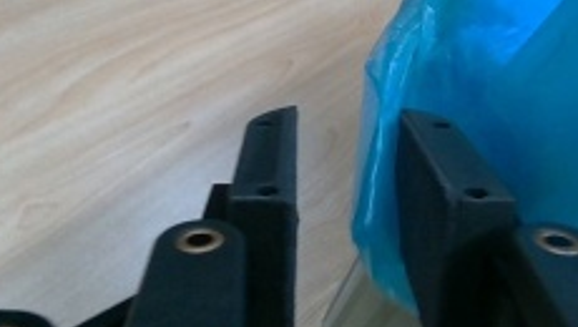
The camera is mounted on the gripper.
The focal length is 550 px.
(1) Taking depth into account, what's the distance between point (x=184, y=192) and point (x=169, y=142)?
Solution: That's roughly 0.04m.
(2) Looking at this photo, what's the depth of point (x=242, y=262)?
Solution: The depth is 0.07m.
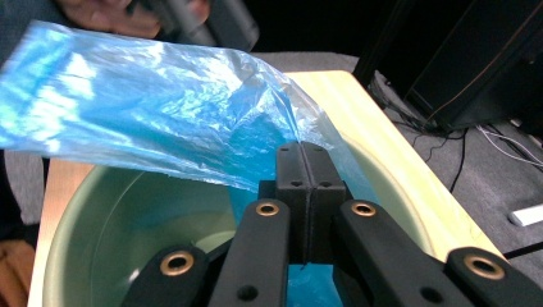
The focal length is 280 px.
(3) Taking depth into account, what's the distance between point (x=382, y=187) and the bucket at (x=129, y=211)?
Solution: That's roughly 0.19m.
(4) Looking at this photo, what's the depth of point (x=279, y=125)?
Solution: The depth is 0.13m.
